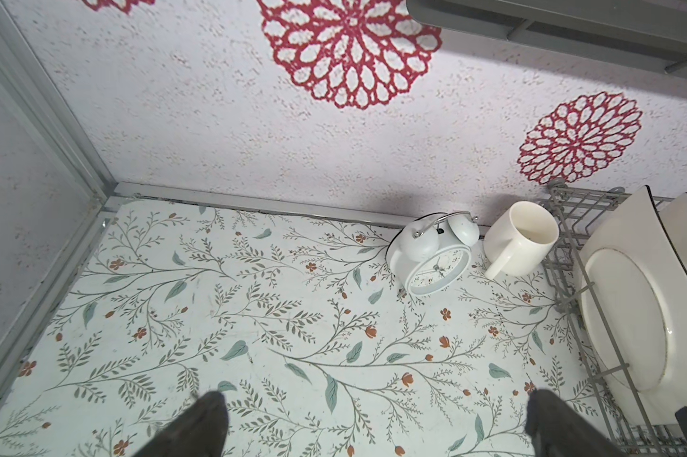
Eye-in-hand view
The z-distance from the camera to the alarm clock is 36.8cm.
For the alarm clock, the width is 12.2cm.
